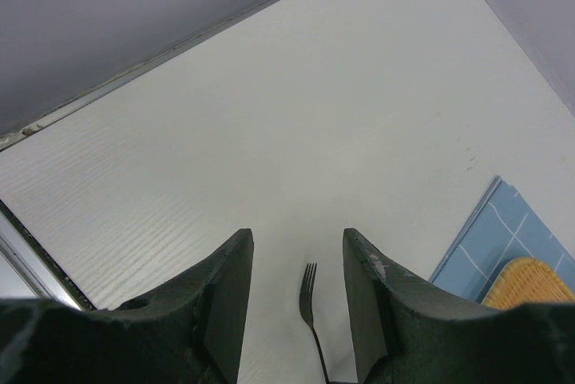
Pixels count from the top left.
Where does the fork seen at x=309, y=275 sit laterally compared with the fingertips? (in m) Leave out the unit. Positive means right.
0.011
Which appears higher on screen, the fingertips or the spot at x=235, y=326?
the fingertips
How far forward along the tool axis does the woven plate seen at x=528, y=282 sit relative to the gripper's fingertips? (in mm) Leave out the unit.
113
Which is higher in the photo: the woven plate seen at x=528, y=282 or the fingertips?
the fingertips
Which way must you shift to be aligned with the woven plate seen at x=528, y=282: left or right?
right
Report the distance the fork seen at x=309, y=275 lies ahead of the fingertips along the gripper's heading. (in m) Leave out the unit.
0.089
